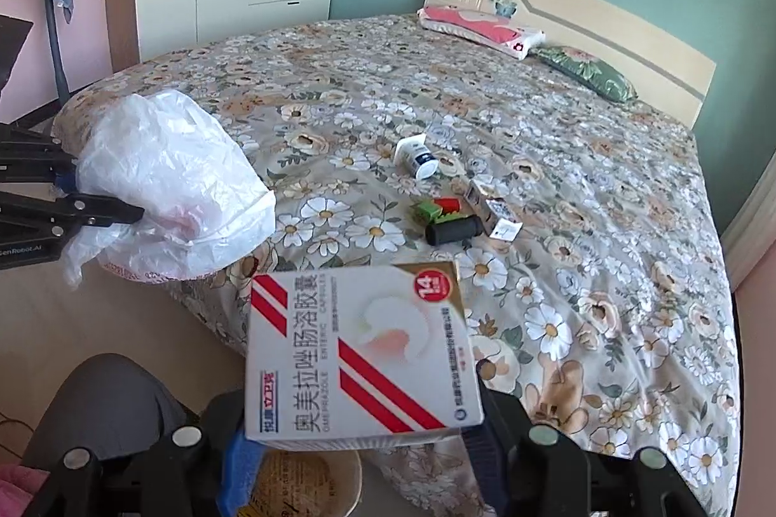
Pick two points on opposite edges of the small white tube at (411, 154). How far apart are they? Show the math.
Physical size ≈ 8.3 cm
Endpoints: (403, 138), (425, 179)
Size in pixels = √((425 - 403)² + (179 - 138)²) = 47 px
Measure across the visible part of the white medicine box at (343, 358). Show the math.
Physical size ≈ 5.3 cm
Endpoints: (245, 365), (471, 349)
Size in pixels = √((471 - 245)² + (365 - 349)²) = 227 px
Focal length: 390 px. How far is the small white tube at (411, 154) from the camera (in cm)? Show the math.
Depth = focal length · physical size / size in pixels = 390 · 8.3 / 47 = 68.9 cm
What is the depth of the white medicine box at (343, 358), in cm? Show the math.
Depth = focal length · physical size / size in pixels = 390 · 5.3 / 227 = 9.1 cm
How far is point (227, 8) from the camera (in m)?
1.97
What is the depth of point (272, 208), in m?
0.24
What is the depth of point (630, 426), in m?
0.38
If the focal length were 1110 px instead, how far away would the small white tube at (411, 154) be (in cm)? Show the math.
Depth = focal length · physical size / size in pixels = 1110 · 8.3 / 47 = 196.0 cm
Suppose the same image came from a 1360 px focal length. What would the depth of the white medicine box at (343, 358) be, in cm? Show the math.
Depth = focal length · physical size / size in pixels = 1360 · 5.3 / 227 = 31.8 cm
